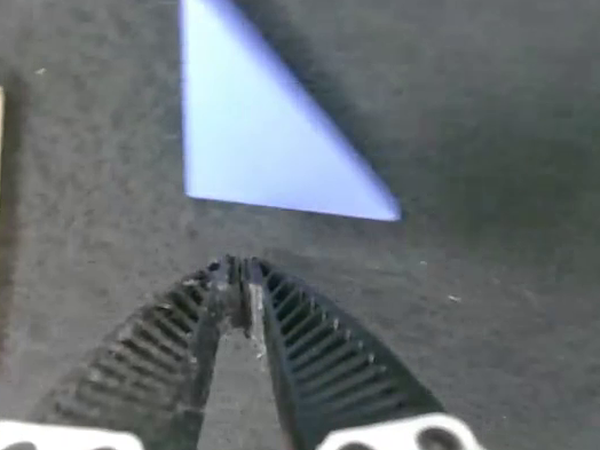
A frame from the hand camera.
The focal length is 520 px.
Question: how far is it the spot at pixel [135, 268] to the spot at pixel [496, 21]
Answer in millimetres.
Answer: Looks like 107 mm.

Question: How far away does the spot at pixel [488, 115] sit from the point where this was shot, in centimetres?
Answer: Estimated at 11.2 cm.

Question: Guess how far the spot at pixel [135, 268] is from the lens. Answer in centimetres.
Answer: Estimated at 14.4 cm.

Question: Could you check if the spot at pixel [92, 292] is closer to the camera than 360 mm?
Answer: yes

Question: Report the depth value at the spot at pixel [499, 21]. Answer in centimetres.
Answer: I'd say 10.0 cm.

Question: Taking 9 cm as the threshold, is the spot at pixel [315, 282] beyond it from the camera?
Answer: yes

